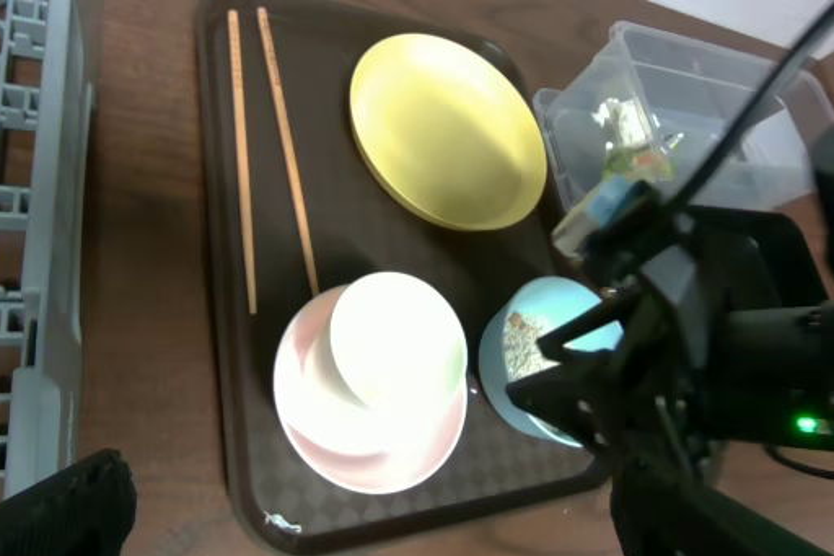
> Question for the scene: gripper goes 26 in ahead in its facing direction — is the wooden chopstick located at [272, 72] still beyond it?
no
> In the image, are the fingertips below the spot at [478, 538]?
No.
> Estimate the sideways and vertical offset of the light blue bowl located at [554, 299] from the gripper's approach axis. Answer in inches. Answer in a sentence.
In the gripper's own frame, pointing the fingers straight at the light blue bowl located at [554, 299] calls for a shift of 5.4 in to the right and 4.0 in down.
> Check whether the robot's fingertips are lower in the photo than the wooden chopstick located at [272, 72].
Yes.
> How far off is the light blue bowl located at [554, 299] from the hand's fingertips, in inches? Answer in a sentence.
I'd put it at 12.9 in.
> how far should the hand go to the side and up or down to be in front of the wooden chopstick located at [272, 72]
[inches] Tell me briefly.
About 2.9 in to the left and 1.9 in up.
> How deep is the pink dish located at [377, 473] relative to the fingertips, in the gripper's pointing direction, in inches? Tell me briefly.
6.6 in along the approach axis.
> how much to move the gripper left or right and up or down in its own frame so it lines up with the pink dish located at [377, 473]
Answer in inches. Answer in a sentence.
Aligning the claw with the pink dish located at [377, 473] in gripper coordinates takes 0.2 in to the right and 6.4 in down.
